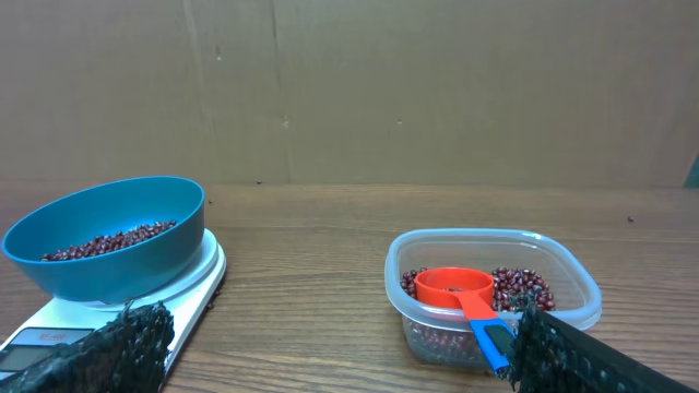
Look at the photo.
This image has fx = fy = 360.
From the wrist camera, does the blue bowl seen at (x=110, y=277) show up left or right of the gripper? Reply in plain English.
Relative to the gripper, the blue bowl seen at (x=110, y=277) is on the left.
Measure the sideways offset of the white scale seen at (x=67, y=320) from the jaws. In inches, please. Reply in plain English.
The left/right gap between the gripper fingers and the white scale seen at (x=67, y=320) measures 10.2in left.
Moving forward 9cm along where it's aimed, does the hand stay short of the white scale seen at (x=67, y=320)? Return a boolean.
true
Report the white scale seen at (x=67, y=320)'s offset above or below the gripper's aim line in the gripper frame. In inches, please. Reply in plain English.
For the arm to point straight at the white scale seen at (x=67, y=320), its up/down shift in the gripper's frame is 6.7in down.
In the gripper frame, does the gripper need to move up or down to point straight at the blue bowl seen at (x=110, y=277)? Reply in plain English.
In the gripper's frame, pointing straight at the blue bowl seen at (x=110, y=277) requires the gripper to move down.
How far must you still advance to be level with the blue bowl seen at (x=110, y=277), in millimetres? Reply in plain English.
The remaining forward travel before the fingers are even with the blue bowl seen at (x=110, y=277) is 161mm.
